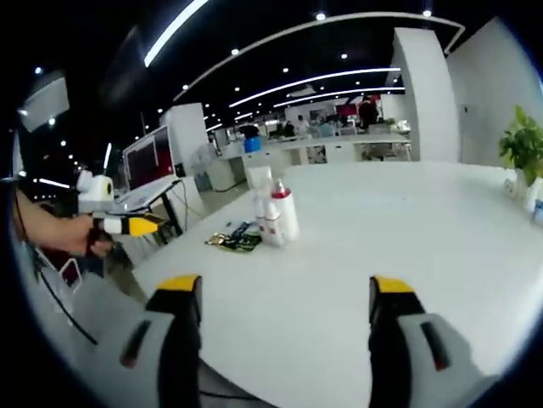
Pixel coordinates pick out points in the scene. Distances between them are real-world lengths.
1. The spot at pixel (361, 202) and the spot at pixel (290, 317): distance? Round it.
~43 cm.
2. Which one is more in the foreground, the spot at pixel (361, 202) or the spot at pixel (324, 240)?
The spot at pixel (324, 240).
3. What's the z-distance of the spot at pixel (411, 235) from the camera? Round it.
~33 cm.
